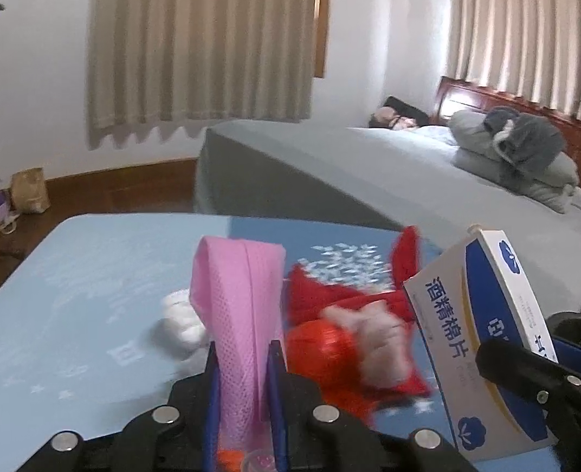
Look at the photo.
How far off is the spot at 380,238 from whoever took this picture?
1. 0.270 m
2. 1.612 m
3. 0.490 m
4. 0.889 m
3.
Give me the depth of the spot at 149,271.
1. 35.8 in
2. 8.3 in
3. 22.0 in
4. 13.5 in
4.
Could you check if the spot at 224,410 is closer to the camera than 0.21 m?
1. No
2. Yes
2.
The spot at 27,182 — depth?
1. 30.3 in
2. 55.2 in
2.
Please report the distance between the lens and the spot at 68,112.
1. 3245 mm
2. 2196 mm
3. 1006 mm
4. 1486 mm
4.
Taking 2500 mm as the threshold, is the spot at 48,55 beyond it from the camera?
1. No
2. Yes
1.
